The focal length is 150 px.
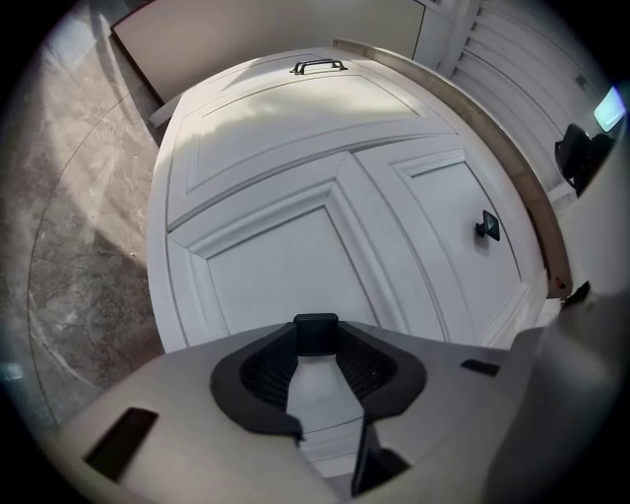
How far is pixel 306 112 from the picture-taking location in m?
0.177

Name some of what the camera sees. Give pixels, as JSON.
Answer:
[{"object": "small black knob", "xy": [316, 333]}]

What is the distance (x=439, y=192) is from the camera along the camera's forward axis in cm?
13.9

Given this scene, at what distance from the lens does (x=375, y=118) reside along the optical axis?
0.544 ft
